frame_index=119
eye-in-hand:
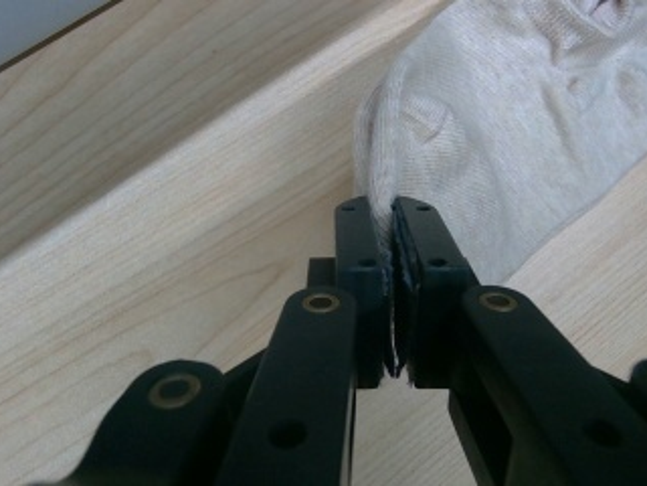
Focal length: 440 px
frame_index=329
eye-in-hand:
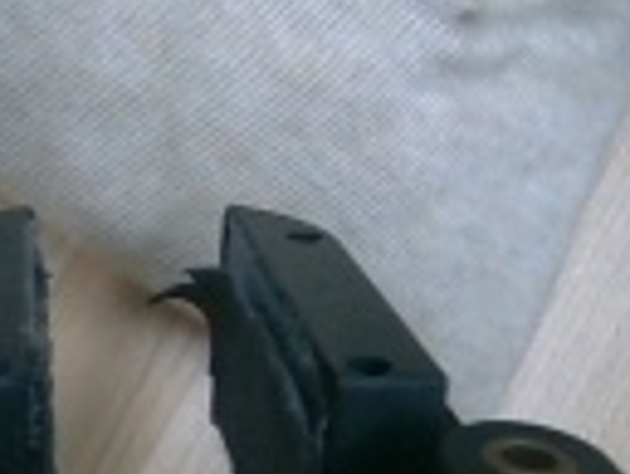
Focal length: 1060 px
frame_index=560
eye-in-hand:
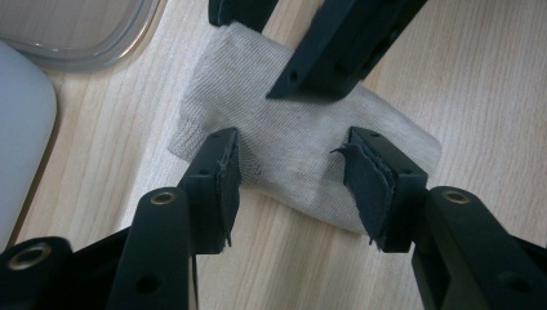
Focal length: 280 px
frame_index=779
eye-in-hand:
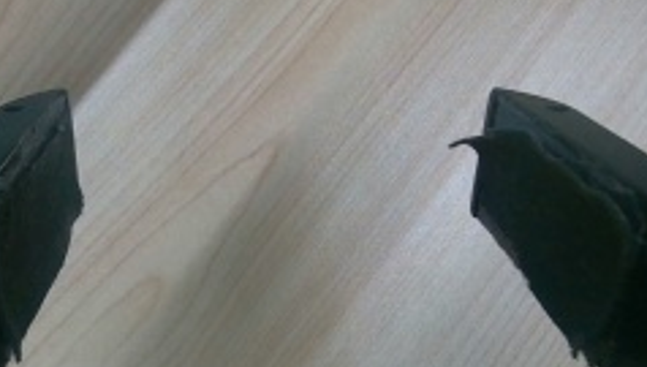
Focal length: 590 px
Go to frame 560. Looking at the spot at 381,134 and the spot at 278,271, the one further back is the spot at 278,271.
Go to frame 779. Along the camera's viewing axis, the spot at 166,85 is 15.7 cm out.
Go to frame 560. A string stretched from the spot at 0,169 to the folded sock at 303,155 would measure 12.1 cm.
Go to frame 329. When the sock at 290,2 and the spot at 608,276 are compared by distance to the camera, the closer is the sock at 290,2.
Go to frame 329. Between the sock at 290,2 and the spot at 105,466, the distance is 5.7 cm.
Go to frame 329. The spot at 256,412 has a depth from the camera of 9.2 cm.
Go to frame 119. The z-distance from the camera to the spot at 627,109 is 15.4 cm.
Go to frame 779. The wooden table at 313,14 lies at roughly 16.6 cm from the camera.
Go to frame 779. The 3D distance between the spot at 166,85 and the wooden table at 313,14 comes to 4.6 cm.
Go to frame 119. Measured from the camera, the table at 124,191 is 13.8 cm away.
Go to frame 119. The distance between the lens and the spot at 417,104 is 13.7 cm.
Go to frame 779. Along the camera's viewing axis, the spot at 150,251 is 15.3 cm out.
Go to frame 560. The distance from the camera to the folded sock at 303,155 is 10.2 cm.
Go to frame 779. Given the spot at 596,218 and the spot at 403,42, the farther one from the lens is the spot at 403,42.
